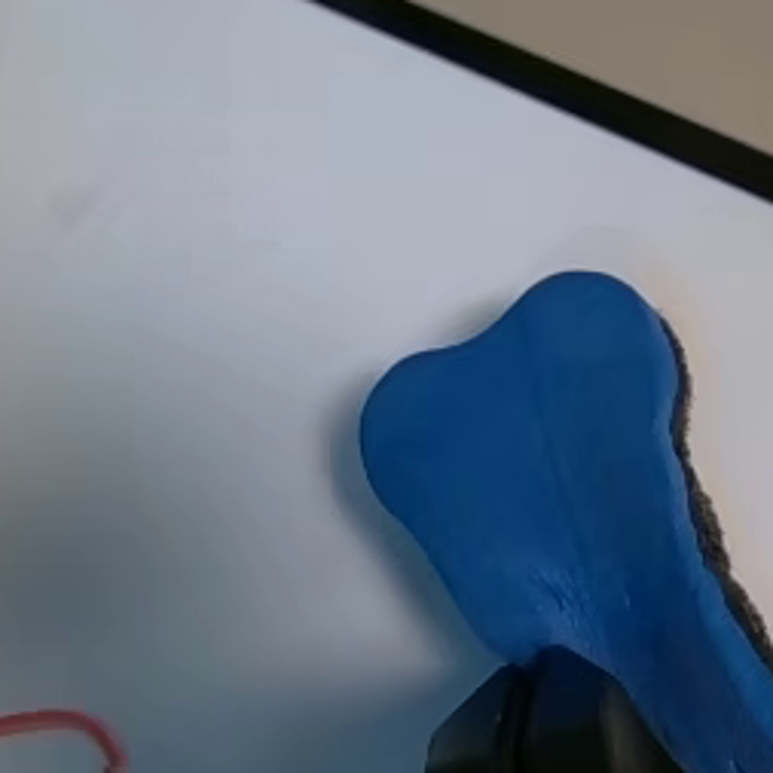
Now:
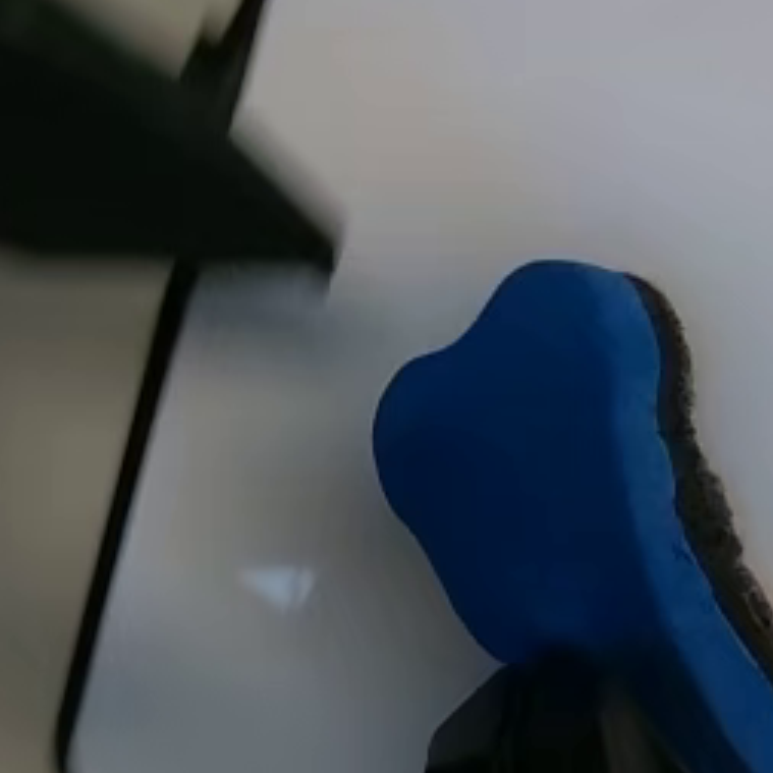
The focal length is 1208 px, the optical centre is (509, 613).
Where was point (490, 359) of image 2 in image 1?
moved
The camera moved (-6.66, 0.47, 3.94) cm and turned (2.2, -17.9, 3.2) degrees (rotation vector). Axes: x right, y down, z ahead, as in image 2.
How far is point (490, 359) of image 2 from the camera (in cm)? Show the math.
Match in image 1: it moved, so can't triangulate
Depth ≈ 13.2 cm
